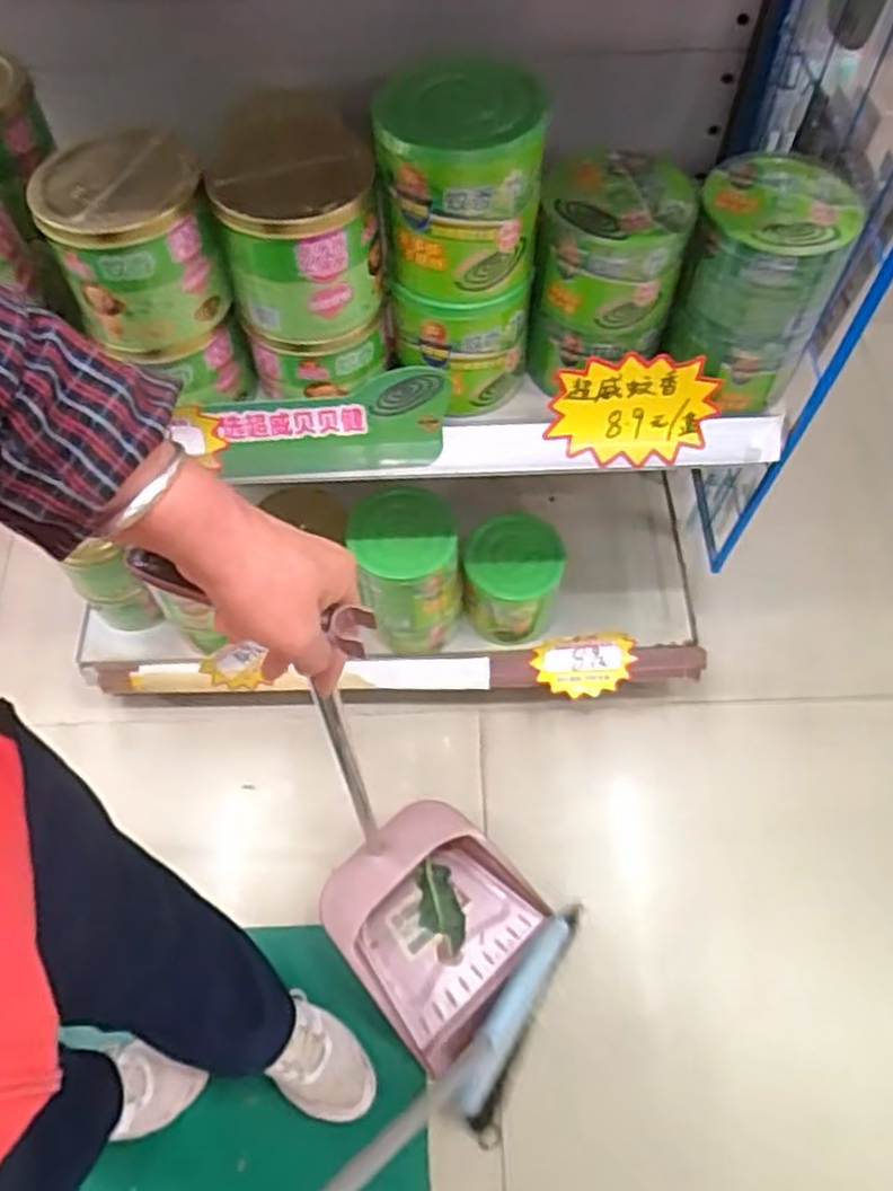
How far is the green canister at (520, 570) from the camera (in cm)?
116.4
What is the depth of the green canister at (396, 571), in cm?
110.7
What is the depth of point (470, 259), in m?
0.68
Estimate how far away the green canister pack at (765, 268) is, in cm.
77.3
